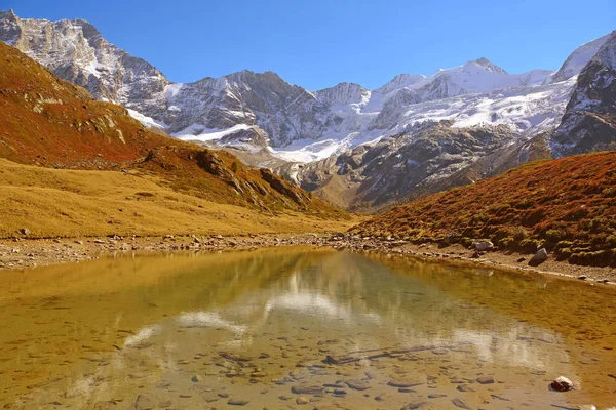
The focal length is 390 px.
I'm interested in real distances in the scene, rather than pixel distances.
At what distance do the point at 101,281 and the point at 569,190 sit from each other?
48.4 metres

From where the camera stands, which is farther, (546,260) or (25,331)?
(546,260)

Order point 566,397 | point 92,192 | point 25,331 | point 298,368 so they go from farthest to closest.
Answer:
point 92,192 > point 25,331 > point 298,368 > point 566,397

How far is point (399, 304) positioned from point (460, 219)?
123ft

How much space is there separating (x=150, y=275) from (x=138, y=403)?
71.7 ft

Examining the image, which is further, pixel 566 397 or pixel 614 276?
pixel 614 276

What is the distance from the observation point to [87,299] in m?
21.4

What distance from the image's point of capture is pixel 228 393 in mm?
10617

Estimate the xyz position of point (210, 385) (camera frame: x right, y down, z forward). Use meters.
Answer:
(-2.73, 5.10, 11.08)

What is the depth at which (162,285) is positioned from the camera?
26.5m

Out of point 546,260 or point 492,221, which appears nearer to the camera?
point 546,260

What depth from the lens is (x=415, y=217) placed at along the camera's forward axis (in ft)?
235

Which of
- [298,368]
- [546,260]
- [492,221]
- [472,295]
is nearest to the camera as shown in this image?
[298,368]

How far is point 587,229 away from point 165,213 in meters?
58.8

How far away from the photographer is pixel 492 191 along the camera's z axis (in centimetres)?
6197

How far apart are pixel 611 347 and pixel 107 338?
18.5 meters

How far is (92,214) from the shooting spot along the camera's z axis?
5400 centimetres

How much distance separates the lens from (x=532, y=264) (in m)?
35.6

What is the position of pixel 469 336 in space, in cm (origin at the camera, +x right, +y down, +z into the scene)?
(654, 534, 1593)

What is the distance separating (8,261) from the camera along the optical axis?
1277 inches

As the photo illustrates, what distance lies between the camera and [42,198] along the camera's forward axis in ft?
164

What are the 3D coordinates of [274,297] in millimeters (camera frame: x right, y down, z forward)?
(-2023, 5632, 23875)

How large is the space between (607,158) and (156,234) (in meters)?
60.8
